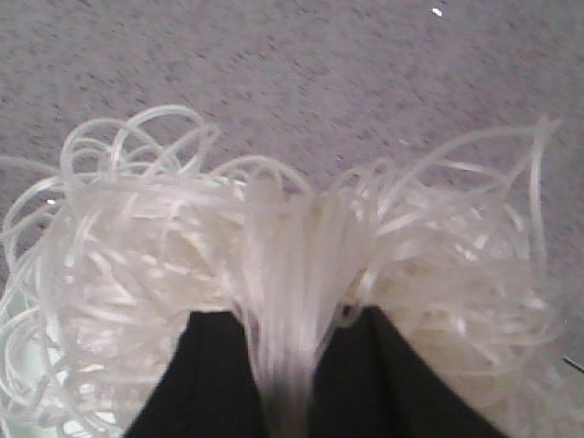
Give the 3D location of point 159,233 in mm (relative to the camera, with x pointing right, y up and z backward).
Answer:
(-30, -3, -138)

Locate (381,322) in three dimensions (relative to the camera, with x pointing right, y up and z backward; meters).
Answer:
(0.015, -0.017, -0.103)

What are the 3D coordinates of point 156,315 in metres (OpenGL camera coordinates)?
(-0.031, -0.022, -0.141)

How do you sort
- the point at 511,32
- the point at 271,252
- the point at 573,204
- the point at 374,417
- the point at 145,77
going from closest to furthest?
the point at 374,417 < the point at 271,252 < the point at 573,204 < the point at 145,77 < the point at 511,32

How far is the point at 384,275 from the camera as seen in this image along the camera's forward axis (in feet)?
0.417

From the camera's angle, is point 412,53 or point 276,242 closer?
point 276,242

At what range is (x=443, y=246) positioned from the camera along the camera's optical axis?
13.3cm

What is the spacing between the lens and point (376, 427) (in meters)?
0.082

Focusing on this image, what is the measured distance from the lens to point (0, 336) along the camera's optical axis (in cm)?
31.6

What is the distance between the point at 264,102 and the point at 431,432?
35.2 cm

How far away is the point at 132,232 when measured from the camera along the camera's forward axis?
0.142m

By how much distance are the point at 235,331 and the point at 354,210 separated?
3.7cm

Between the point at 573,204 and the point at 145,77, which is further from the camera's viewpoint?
the point at 145,77

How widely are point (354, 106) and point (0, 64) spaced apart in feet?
0.804

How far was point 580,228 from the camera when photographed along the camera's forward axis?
37.6 cm

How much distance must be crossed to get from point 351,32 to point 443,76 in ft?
0.239

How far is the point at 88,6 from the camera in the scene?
44.7 centimetres

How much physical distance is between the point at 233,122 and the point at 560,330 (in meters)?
0.225

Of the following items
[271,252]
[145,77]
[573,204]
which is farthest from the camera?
[145,77]

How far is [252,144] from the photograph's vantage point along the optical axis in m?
0.397

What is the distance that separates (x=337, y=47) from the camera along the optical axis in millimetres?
435

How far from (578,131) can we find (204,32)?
261mm

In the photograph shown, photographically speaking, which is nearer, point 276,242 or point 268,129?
point 276,242
